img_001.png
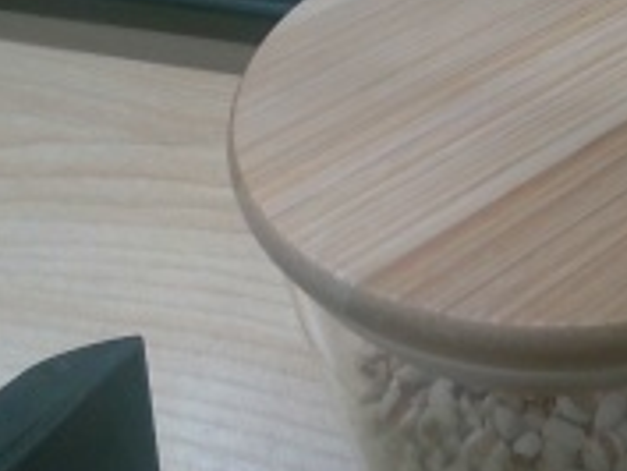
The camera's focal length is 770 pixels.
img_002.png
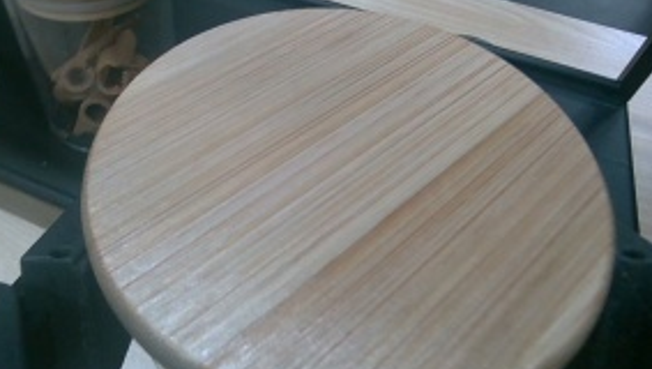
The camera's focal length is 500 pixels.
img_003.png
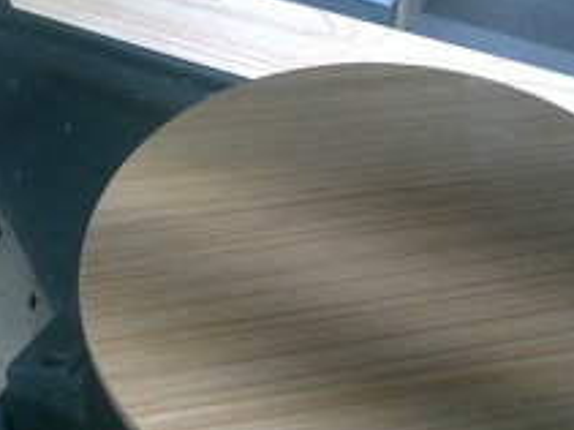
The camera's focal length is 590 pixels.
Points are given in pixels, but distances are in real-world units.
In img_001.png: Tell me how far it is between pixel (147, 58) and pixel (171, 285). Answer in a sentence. Measured point to point, pixel (147, 58) and pixel (171, 285) are 91 millimeters apart.
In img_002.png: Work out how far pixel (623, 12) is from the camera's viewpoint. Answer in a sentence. The estimated depth of pixel (623, 12) from the camera is 1587 millimeters.
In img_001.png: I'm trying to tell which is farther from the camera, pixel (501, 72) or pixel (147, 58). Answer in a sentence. Measured from the camera, the farther of pixel (501, 72) and pixel (147, 58) is pixel (147, 58).
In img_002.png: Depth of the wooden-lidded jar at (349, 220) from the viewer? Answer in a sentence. The distance from the camera to the wooden-lidded jar at (349, 220) comes out to 71 millimeters.
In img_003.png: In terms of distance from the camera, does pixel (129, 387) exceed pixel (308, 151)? No.
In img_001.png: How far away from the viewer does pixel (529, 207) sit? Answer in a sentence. The distance from the camera to pixel (529, 207) comes out to 66 millimeters.
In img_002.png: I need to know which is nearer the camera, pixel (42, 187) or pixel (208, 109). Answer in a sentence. Of pixel (42, 187) and pixel (208, 109), nearest the camera position is pixel (208, 109).
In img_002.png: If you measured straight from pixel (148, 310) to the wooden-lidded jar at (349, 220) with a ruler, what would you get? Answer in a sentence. distance from pixel (148, 310) to the wooden-lidded jar at (349, 220) is roughly 29 millimeters
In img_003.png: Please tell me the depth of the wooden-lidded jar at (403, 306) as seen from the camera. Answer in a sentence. The wooden-lidded jar at (403, 306) has a depth from the camera of 68 millimeters.
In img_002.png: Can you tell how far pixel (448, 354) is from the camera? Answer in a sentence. From where the picture was taken, pixel (448, 354) is about 61 millimeters away.
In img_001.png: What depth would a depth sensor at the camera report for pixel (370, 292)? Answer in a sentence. From where the picture was taken, pixel (370, 292) is about 64 millimeters away.
